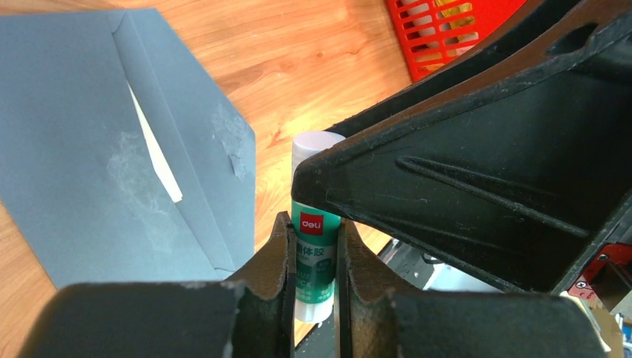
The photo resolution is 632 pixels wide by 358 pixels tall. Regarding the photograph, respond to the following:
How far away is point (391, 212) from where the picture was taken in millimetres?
100

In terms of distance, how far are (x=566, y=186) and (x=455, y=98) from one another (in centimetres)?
3.7

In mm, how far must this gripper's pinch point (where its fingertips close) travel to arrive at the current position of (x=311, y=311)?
40

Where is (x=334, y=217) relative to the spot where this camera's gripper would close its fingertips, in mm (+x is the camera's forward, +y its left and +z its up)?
(-33, -6, 5)

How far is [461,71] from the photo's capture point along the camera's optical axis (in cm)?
10.2

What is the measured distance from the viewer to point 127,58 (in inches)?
8.84

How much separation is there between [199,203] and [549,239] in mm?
240

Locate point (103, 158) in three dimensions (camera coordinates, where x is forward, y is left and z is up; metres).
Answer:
(0.216, 0.148, 0.016)

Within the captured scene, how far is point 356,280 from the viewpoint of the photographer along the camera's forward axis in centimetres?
7.7

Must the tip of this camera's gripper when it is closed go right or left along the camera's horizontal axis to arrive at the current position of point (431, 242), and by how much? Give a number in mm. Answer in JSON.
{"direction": "right", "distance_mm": 35}

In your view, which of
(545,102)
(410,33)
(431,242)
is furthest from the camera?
(410,33)

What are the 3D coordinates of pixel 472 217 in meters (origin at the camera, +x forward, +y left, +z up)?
(0.092, -0.043, -0.010)

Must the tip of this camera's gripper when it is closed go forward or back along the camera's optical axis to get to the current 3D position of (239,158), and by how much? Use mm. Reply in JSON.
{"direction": "forward", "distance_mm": 126}

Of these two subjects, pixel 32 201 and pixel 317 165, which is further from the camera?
pixel 32 201

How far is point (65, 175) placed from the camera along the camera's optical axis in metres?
0.202

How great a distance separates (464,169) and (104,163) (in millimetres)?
227

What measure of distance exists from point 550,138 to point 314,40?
1.021ft

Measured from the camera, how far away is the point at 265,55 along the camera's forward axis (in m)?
0.304

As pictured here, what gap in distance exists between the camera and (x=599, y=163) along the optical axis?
0.248 ft

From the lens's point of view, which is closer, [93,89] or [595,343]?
[595,343]

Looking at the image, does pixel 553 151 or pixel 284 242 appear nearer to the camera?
pixel 553 151

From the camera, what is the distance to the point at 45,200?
0.644 feet

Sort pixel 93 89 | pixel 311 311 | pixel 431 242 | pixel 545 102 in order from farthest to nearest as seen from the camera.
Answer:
1. pixel 93 89
2. pixel 311 311
3. pixel 431 242
4. pixel 545 102

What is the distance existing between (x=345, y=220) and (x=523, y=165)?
7.0cm

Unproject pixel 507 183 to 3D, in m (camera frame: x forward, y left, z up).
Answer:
(0.085, -0.049, 0.000)

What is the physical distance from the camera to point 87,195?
0.211 meters

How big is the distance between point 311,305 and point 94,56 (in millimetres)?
213
